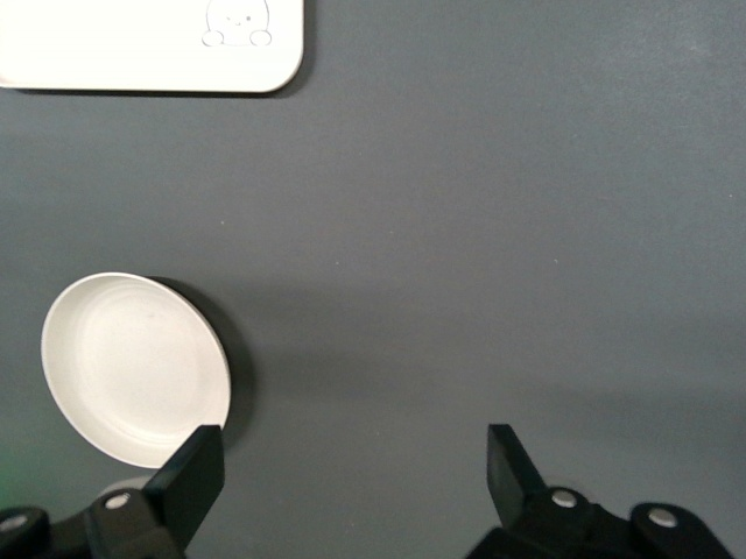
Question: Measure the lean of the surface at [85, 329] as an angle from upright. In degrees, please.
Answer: ~73°

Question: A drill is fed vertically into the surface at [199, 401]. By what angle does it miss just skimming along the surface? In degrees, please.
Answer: ~82°

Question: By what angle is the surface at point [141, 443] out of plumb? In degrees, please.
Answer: ~64°

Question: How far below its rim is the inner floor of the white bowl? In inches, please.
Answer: ~0.8 in

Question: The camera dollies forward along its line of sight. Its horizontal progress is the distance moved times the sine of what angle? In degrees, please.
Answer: ~18°

